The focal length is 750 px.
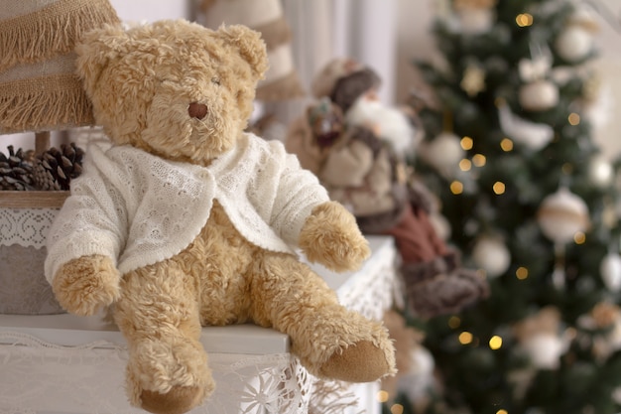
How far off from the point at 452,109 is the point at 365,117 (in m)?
0.84

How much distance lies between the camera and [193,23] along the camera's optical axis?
2.95 ft

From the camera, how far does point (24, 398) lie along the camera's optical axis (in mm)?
826

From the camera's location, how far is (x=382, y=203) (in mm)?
1584

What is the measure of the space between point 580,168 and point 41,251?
75.6 inches

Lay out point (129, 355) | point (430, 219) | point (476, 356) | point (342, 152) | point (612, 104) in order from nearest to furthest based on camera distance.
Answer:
point (129, 355), point (342, 152), point (430, 219), point (476, 356), point (612, 104)

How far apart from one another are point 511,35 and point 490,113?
255mm

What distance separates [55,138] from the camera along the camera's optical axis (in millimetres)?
1245

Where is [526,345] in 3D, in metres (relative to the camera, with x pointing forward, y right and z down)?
(2.38, 0.69, 0.44)

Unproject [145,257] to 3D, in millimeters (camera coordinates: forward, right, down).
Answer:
(780, -172, 53)

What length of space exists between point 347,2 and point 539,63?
0.69 m

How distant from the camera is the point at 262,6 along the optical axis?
165 centimetres

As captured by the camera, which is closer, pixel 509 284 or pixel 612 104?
pixel 509 284

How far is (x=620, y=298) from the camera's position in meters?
2.41

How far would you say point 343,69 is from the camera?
1.68 meters

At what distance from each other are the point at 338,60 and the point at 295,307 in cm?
102

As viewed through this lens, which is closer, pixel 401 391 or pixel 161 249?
pixel 161 249

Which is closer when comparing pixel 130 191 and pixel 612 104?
pixel 130 191

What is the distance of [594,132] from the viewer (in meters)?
2.46

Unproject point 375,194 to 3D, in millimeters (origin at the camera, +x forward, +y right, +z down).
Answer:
(1568, 136, -27)

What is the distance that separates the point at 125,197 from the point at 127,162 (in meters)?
0.04

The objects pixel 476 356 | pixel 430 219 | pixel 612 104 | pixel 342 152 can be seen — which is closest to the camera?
pixel 342 152

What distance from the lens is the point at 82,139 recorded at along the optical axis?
1.25 m
